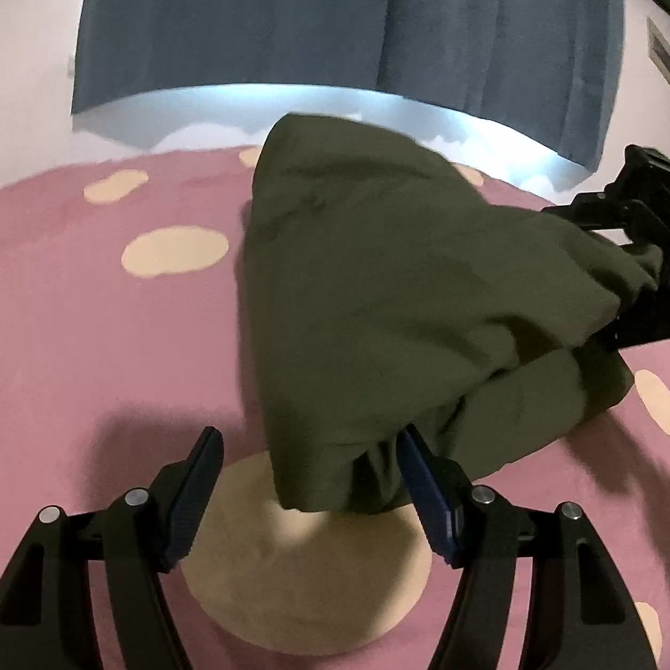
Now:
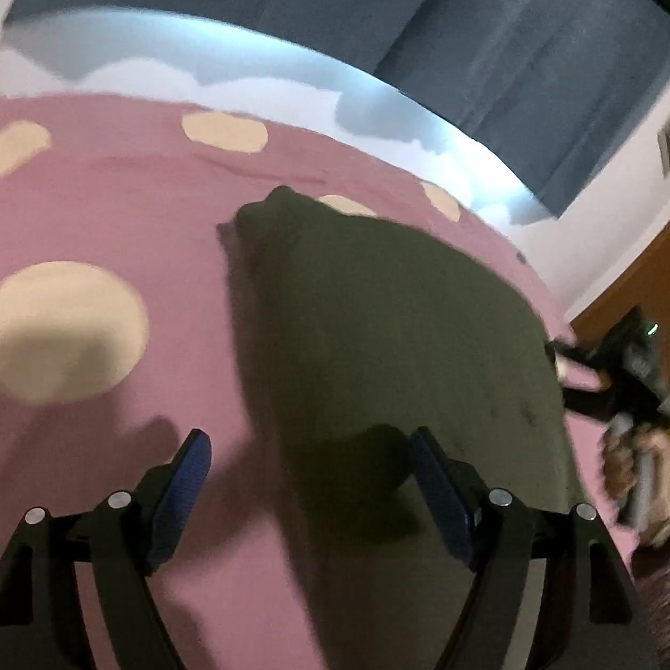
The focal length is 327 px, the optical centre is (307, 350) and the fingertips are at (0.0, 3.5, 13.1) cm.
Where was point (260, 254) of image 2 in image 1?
[300, 208]
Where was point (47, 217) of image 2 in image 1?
[160, 211]
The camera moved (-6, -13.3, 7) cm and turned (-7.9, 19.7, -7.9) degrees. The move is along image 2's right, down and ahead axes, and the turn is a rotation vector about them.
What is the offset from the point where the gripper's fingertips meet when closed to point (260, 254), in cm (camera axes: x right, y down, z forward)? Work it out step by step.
Match in image 1: (300, 208)
Lens distortion: too large to triangulate
Estimated depth ~ 19.6 cm
Right of the camera ~ -2.9 cm
Down from the camera ~ -6.0 cm
Offset = (right, down, depth) - fingertips = (-2.9, -6.0, 19.6) - (0.0, 3.5, 13.1) = (-2.9, -9.5, 6.5) cm
Between the fingers? no
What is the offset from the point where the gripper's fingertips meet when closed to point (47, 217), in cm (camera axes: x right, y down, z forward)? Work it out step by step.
Match in image 1: (160, 211)
Lens distortion: too large to triangulate
Estimated depth ~ 14.8 cm
Right of the camera ~ -16.9 cm
Down from the camera ~ -8.6 cm
Offset = (right, down, depth) - fingertips = (-16.9, -8.6, 14.8) - (0.0, 3.5, 13.1) = (-16.9, -12.1, 1.7) cm
Between the fingers? no
